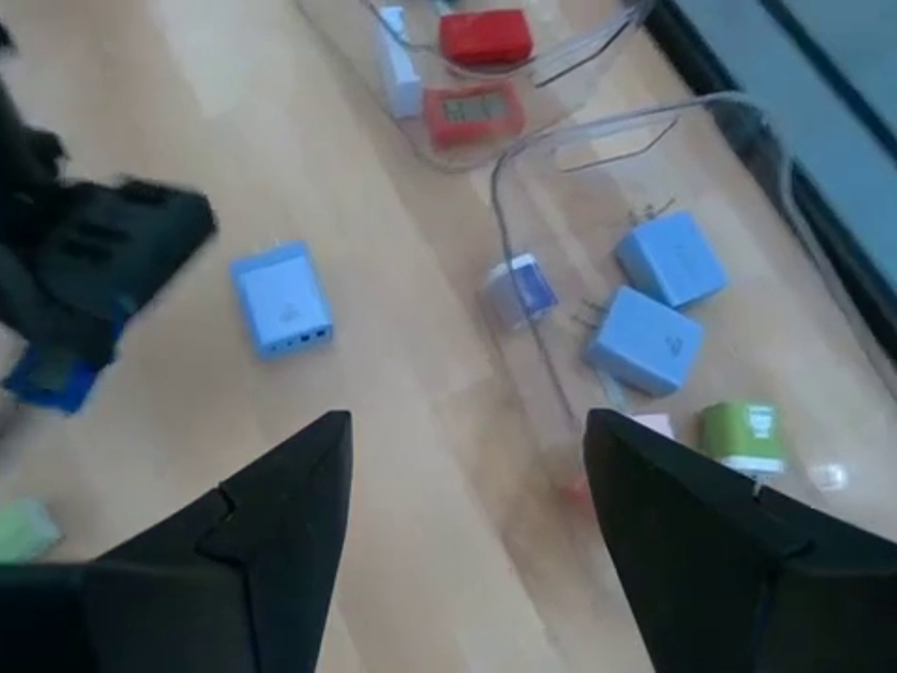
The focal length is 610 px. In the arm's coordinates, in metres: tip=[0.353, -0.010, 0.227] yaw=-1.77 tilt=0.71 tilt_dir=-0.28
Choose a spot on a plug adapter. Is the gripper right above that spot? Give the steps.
Plug adapter: at (275, 277)
Where the gripper would land: (407, 512)
Offset right in the image ≈ -0.080 m
Offset up in the image ≈ 0.128 m
Image right, in the arm's axes = (cos(yaw), sin(yaw)) = (cos(-1.77), sin(-1.77)) = (-0.198, -0.980)
Image up, in the arm's axes = (-sin(yaw), cos(yaw)) = (0.980, -0.198)
Move = offset right × image right + offset up × image up = -0.080 × (-0.198, -0.980) + 0.128 × (0.980, -0.198) = (0.141, 0.053) m
Target = tip + move = (0.353, -0.010) + (0.141, 0.053) = (0.494, 0.043) m
Distance to move = √(0.141² + 0.053²) = 0.151 m
Lined up (within 0.02 m)? 0.151 ≥ 0.02, so no
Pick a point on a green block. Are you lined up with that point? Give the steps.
Green block: at (740, 423)
Where the gripper would land: (407, 512)
Offset right in the image ≈ 0.185 m
Offset up in the image ≈ 0.048 m
Image right, in the arm's axes = (cos(yaw), sin(yaw)) = (cos(-1.77), sin(-1.77)) = (-0.198, -0.980)
Image up, in the arm's axes = (-sin(yaw), cos(yaw)) = (0.980, -0.198)
Move = offset right × image right + offset up × image up = 0.185 × (-0.198, -0.980) + 0.048 × (0.980, -0.198) = (0.010, -0.191) m
Target = tip + move = (0.353, -0.010) + (0.010, -0.191) = (0.363, -0.201) m
Distance to move = √(0.010² + (-0.191)²) = 0.191 m
Lined up (within 0.02 m)? 0.191 ≥ 0.02, so no
